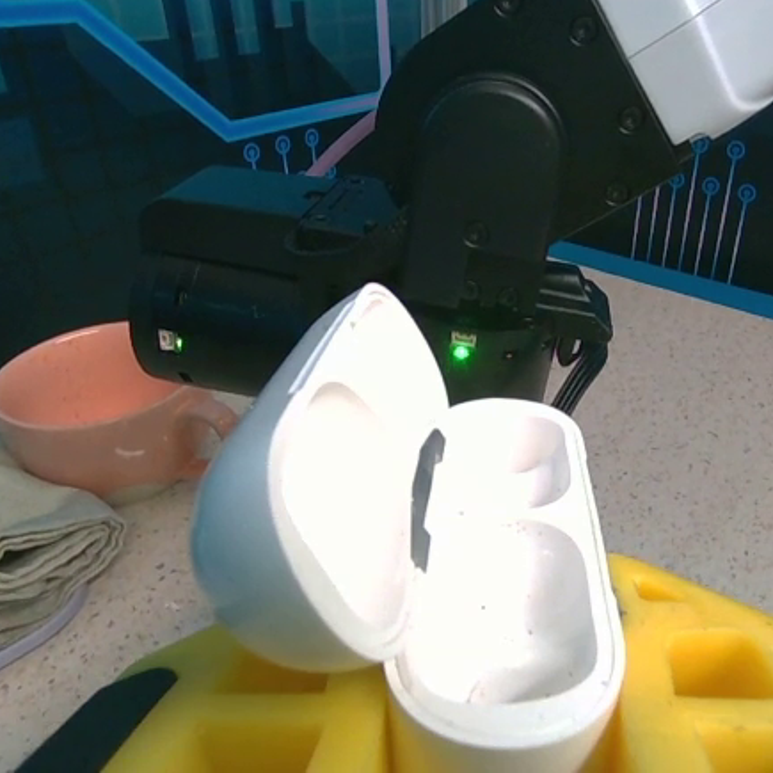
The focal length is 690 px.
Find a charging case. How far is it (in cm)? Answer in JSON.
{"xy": [404, 532], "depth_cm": 6.9}
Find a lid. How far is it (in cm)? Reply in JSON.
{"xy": [363, 404], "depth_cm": 7.1}
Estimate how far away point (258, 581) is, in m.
0.05
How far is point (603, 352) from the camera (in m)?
0.21
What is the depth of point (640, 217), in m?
0.75
